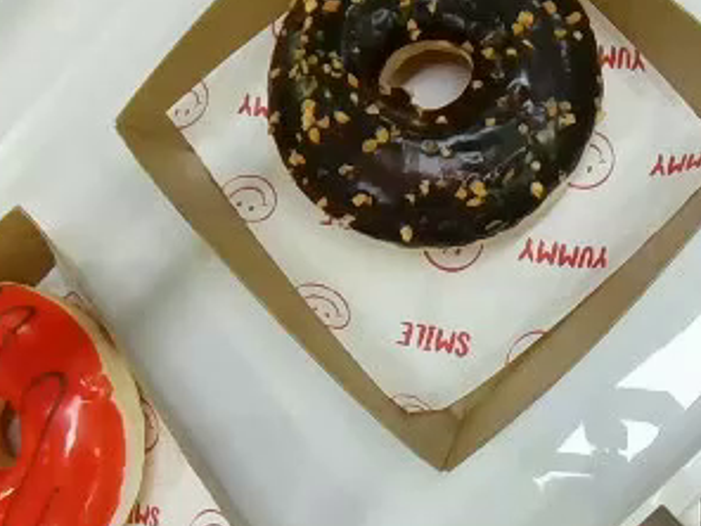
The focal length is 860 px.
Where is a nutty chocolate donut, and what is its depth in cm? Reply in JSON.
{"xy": [406, 174], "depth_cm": 21.7}
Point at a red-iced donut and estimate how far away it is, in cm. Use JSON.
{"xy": [10, 354], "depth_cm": 23.9}
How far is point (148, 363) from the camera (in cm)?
26.4
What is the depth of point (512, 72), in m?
0.218
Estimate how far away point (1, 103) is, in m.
0.291
